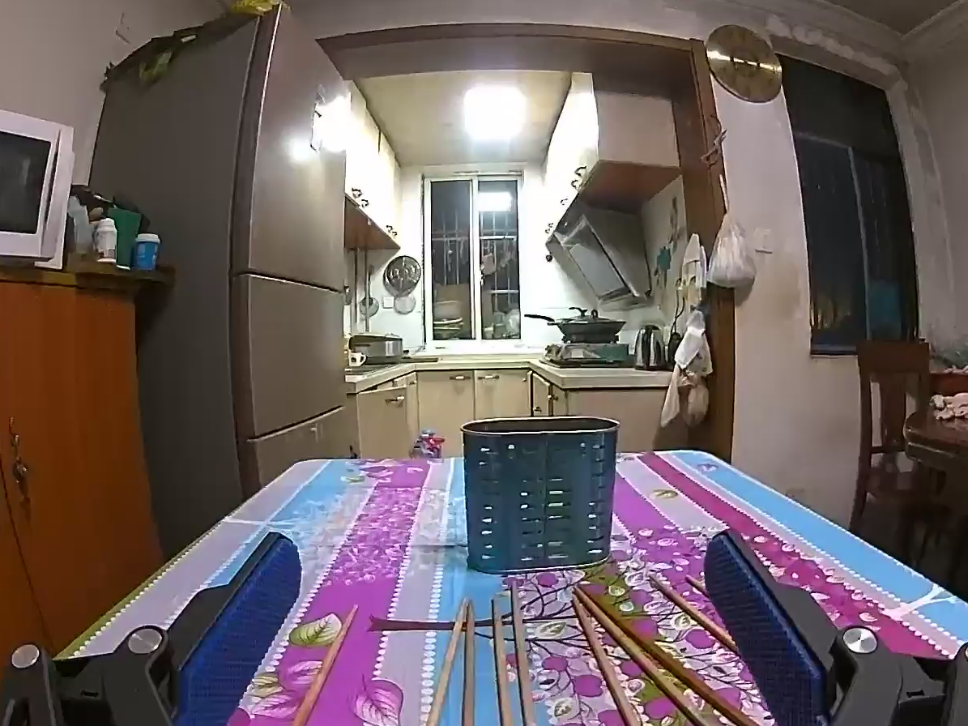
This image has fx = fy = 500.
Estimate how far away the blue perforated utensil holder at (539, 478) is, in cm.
48.0
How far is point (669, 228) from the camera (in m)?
2.128
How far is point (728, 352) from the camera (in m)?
1.639
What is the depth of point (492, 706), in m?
0.274
